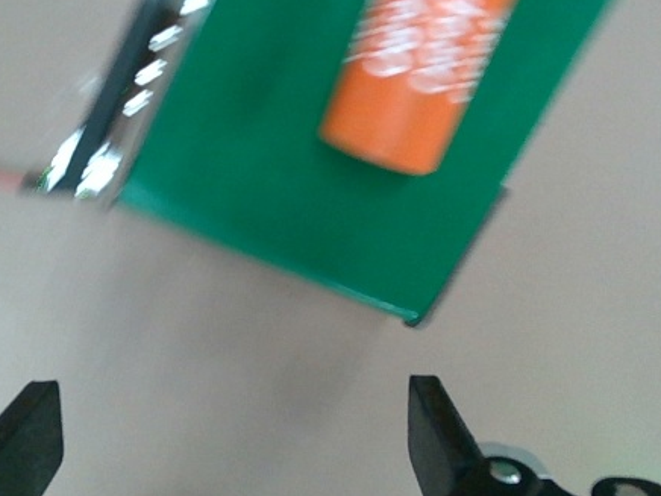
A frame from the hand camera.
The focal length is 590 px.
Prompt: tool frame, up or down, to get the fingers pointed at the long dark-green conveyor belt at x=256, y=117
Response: up

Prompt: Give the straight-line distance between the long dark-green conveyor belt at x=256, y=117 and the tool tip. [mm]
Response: 112

